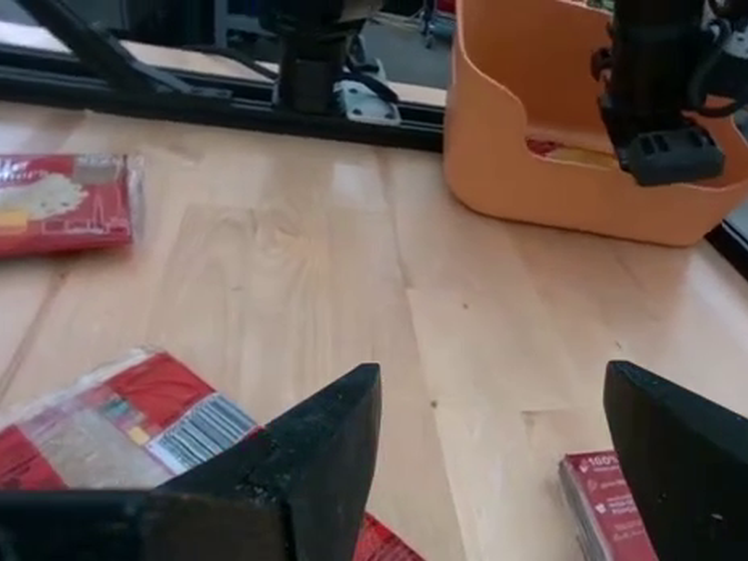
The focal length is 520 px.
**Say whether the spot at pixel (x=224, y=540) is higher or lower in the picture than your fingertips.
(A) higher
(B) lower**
B

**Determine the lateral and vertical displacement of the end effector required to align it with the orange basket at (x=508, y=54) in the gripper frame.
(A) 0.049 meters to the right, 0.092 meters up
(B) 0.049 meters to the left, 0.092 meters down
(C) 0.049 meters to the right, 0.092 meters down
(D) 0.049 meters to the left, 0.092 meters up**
A

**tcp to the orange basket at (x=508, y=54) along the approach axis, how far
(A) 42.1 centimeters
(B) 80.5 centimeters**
A

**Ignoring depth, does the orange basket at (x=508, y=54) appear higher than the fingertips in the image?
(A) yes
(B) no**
A

